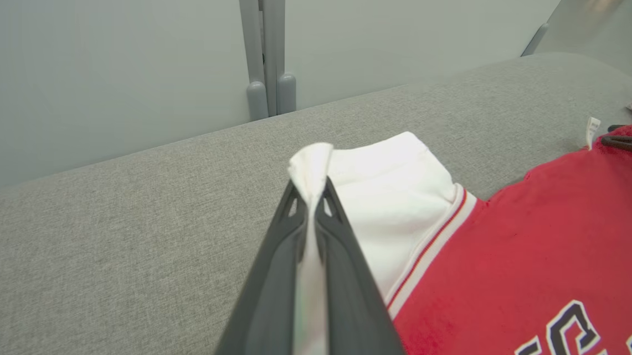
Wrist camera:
Estimate how far from the lens pixel (464, 103) is. In cm, please. Just the number.
Answer: 31.7
Let me know the depth of pixel (484, 85). In cm, please. Just the number.
Answer: 35.3
What's the distance between pixel (484, 85) and pixel (427, 336), in cm? Just the number.
Answer: 32.7
How far back from the lens is pixel (80, 124), in cm? Just the number.
Answer: 41.2
Under 7 centimeters from the camera, pixel (427, 336)? (Y/N)
Answer: N
At what distance from the camera does pixel (55, 45) appear, in cm? Just the number.
Answer: 32.4
depth of pixel (26, 35)
In cm, please. Just the number.
Answer: 30.0
